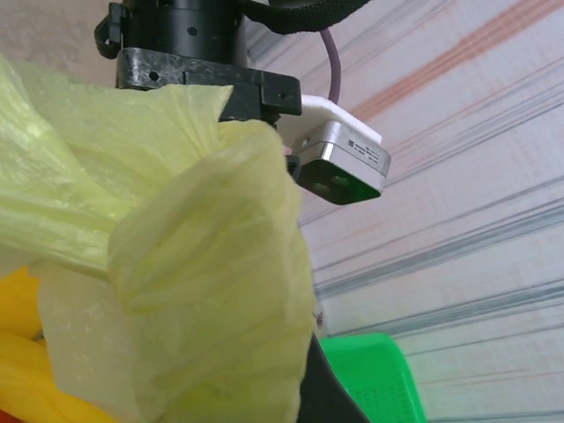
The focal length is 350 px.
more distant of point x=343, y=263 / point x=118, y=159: point x=343, y=263
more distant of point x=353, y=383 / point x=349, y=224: point x=349, y=224
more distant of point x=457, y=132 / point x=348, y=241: point x=348, y=241
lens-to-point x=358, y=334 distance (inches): 22
